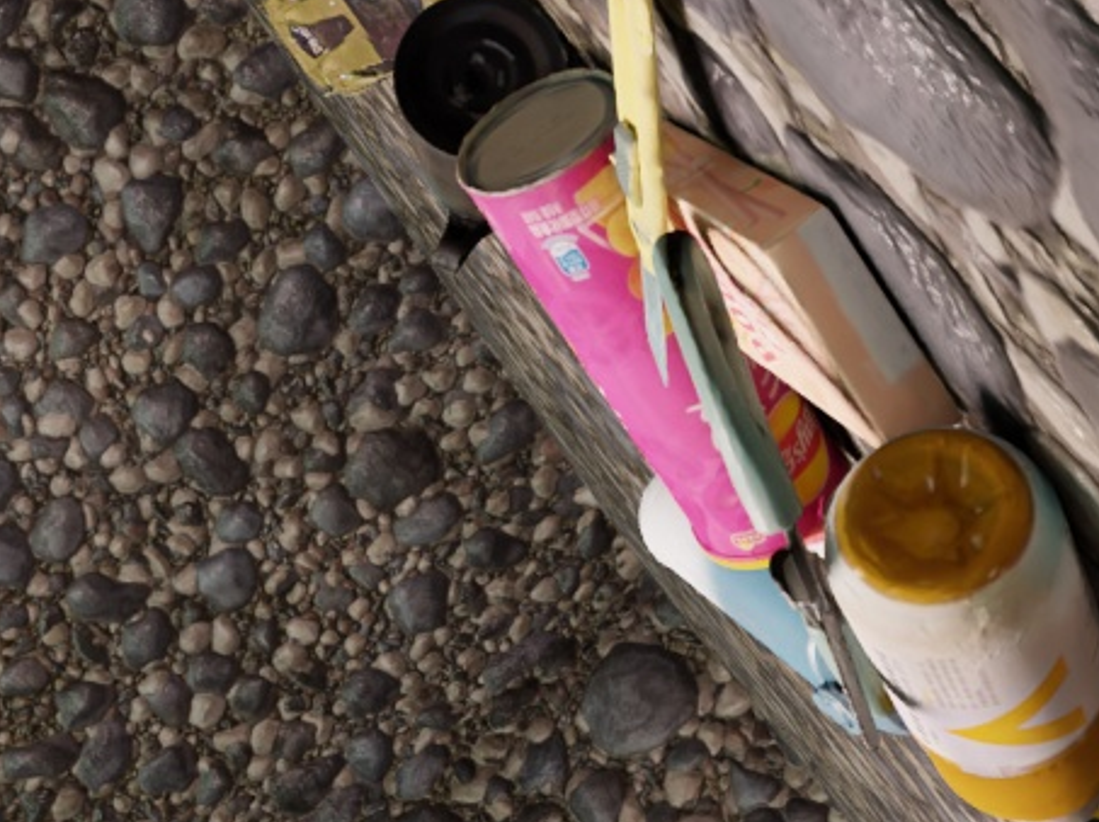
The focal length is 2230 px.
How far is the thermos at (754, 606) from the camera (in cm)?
98.1
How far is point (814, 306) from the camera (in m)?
0.70
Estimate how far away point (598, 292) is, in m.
0.82
